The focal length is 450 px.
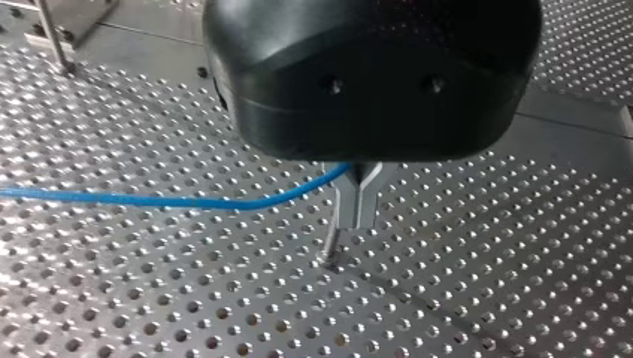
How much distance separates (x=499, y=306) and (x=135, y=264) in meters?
0.259

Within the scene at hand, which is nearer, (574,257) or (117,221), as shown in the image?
(117,221)

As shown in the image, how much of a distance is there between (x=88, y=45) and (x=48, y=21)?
0.066 m

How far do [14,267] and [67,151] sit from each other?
0.106 meters

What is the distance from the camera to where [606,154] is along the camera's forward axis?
17.78 inches

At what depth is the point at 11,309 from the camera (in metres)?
0.284

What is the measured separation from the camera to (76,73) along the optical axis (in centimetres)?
42.8

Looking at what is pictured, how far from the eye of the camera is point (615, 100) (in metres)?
0.511

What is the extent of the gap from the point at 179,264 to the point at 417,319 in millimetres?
169

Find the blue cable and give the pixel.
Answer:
(163, 202)

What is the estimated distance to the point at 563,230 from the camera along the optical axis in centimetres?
38.1

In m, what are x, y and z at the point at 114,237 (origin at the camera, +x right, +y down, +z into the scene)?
(-0.147, 0.035, 0.325)

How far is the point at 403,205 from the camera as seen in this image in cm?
37.7

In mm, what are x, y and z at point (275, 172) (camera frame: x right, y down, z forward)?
(-38, -14, 382)

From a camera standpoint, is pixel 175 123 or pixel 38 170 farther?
pixel 175 123

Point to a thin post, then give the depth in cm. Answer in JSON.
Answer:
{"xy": [332, 248], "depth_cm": 32.3}

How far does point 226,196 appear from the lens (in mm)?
360

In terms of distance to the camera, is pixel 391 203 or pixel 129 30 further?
pixel 129 30

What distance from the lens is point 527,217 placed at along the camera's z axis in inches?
15.25
